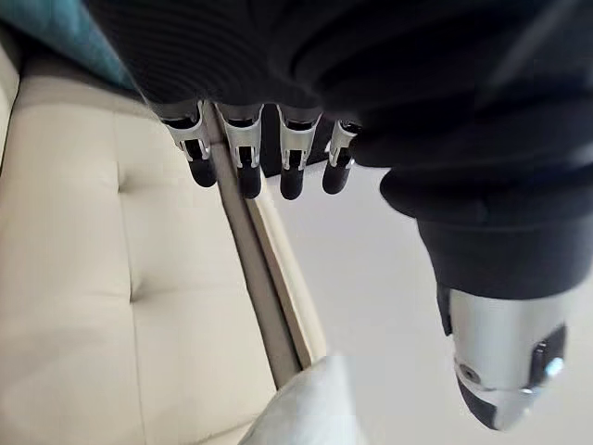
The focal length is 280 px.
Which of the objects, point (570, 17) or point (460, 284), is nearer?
point (570, 17)

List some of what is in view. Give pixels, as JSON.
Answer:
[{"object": "teal cushion", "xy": [79, 37]}]

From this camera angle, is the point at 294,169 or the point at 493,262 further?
the point at 294,169

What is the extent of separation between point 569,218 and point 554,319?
3.0 cm

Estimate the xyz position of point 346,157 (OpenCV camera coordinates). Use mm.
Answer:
(24, -42, 160)

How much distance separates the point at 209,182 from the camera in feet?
0.580

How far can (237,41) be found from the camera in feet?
0.198

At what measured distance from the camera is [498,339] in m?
0.073

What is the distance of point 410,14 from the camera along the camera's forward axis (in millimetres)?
45

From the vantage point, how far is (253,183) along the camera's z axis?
0.198 metres

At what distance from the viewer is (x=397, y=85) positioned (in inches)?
2.08

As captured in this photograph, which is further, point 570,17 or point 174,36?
point 174,36

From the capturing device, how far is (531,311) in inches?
2.57

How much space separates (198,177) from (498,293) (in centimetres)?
15.5

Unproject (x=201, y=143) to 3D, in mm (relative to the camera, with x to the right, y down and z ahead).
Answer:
(-51, -44, 140)

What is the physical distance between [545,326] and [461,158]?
0.158 ft

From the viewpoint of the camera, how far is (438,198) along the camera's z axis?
0.061 meters

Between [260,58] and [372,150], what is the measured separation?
0.033 meters
